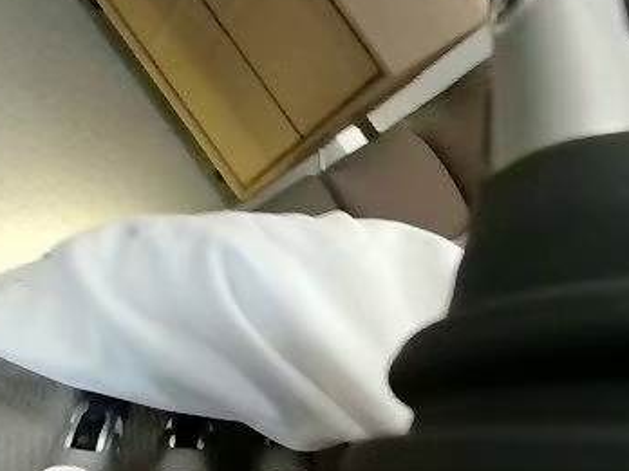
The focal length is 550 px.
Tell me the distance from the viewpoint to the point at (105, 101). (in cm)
71.4
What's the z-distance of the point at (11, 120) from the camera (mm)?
627
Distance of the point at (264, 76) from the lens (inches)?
26.4
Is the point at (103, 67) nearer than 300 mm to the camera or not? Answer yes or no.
No
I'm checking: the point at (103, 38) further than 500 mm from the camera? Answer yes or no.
Yes
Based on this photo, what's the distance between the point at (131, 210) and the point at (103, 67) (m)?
0.218
